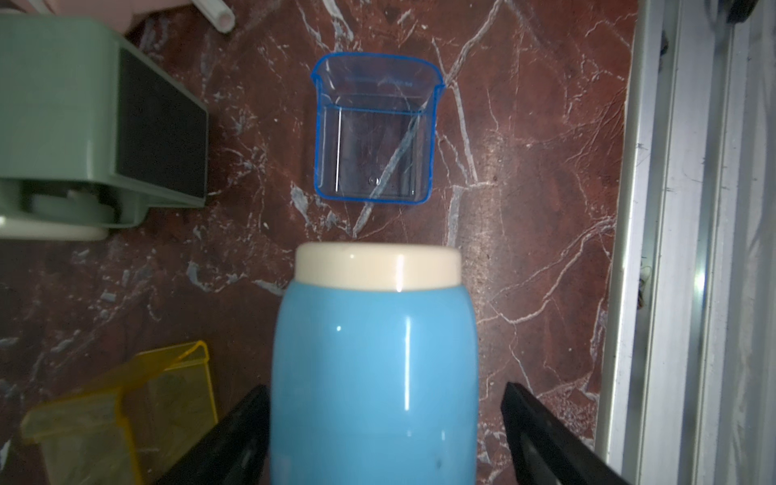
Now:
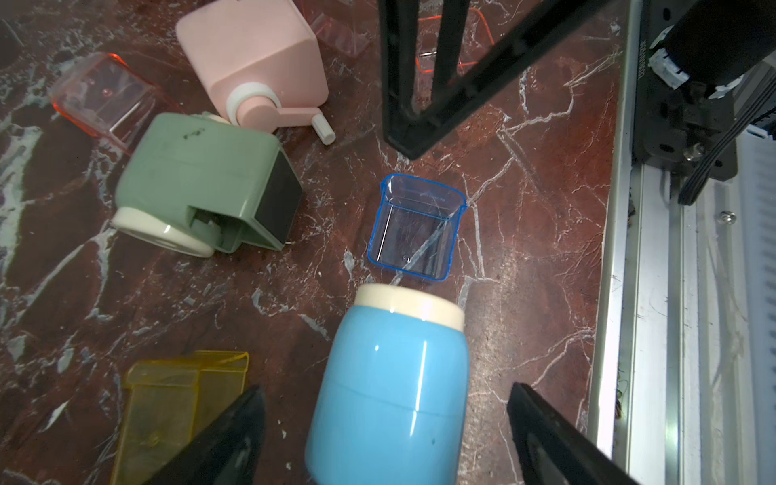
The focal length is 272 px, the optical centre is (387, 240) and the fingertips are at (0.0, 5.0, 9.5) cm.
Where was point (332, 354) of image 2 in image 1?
[274, 368]
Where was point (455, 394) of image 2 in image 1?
[462, 383]
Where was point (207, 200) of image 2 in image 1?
[27, 164]
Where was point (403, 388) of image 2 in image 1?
[384, 404]
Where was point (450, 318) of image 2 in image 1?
[440, 274]
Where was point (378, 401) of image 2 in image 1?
[350, 436]
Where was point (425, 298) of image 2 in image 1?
[398, 255]
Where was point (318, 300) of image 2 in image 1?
[272, 258]
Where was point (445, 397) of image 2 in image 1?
[450, 394]
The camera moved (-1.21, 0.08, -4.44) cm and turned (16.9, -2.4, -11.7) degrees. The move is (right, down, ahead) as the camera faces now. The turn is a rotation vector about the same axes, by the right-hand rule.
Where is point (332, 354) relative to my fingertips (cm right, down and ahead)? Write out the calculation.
Match in image 1: (274, 368)
Lens distortion: small
Corrected for the turn = (274, 368) rotated by (-16.9, 2.4, 11.7) degrees = (230, 449)
Disparity in x = 230 - 332 = -102 px
Pixels from centre = 230 - 387 = -157 px
Depth = (focal length * move right - pixels from centre * move ahead) / disparity = (272 * (-1.21) - (-157) * (-4.44)) / (-102) = (-329.12 - 697.08) / (-102) = -1026.2 / (-102) = 10.1 cm
Right of the camera ≈ -2.0 cm
Down from the camera ≈ 4.0 cm
From the fingertips = (right, down, depth) - fingertips = (-2.0, 4.0, 10.1) - (0.0, 5.0, 9.5) = (-2.0, -1.0, 0.6) cm
Would the fingertips close on that exact spot? maybe
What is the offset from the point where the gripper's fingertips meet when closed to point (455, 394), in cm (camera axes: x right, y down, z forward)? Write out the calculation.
Match in image 1: (462, 383)
Lens distortion: small
Corrected for the turn = (462, 383) rotated by (-16.9, 2.4, 11.7) degrees = (447, 530)
Disparity in y = 530 - 394 = 136 px
Pixels from centre = 530 - 240 = 290 px
Depth = (focal length * move down - pixels from centre * move ahead) / disparity = (272 * 0.08 - 290 * (-4.44)) / 136 = (21.76 - (-1287.6)) / 136 = 1309.36 / 136 = 9.6 cm
Right of the camera ≈ 2.4 cm
Down from the camera ≈ 5.1 cm
From the fingertips = (right, down, depth) - fingertips = (2.4, 5.1, 9.6) - (0.0, 5.0, 9.5) = (2.4, 0.1, 0.1) cm
Would the fingertips close on that exact spot? maybe
